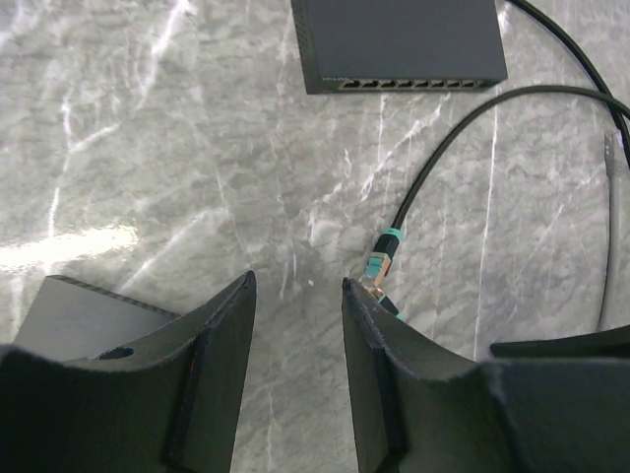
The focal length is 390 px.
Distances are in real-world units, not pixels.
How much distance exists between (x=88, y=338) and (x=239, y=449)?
0.358ft

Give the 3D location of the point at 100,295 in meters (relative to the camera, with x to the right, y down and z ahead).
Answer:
(-0.104, 0.027, 0.187)

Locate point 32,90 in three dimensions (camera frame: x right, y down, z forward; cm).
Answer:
(-14.9, -7.9, 20.2)

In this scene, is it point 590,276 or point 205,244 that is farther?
point 590,276

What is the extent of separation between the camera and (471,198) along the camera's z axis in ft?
0.989

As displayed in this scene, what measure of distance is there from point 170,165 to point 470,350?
9.73 inches

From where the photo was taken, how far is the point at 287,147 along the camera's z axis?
0.250 m

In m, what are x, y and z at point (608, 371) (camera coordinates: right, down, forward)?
(0.026, 0.011, 0.033)

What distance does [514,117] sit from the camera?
32.6cm

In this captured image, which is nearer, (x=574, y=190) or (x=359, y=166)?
(x=359, y=166)

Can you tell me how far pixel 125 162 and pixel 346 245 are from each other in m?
0.143

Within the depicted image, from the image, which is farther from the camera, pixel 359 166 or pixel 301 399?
pixel 359 166

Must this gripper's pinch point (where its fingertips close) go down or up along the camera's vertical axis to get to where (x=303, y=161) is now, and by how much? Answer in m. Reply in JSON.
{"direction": "up", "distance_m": 0.069}

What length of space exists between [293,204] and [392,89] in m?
0.113

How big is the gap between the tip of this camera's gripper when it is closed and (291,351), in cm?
10.6

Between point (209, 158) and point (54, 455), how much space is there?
20.7 centimetres

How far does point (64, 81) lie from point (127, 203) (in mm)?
74

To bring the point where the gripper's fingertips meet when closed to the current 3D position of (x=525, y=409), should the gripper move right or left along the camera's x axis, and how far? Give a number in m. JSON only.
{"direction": "right", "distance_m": 0.023}

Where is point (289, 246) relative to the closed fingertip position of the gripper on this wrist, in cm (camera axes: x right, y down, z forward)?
(-0.9, -1.3, 9.7)

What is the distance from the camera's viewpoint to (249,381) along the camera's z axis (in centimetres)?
23.0

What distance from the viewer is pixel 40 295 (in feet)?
0.583

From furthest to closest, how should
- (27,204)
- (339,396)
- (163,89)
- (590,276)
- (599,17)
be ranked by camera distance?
(599,17) → (590,276) → (339,396) → (163,89) → (27,204)

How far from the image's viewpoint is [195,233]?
22.6cm

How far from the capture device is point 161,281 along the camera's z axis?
0.713ft

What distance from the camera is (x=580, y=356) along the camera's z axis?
19.8 cm

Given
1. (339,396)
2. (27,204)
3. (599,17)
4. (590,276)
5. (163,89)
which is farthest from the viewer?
(599,17)

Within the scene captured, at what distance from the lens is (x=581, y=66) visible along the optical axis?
0.362m
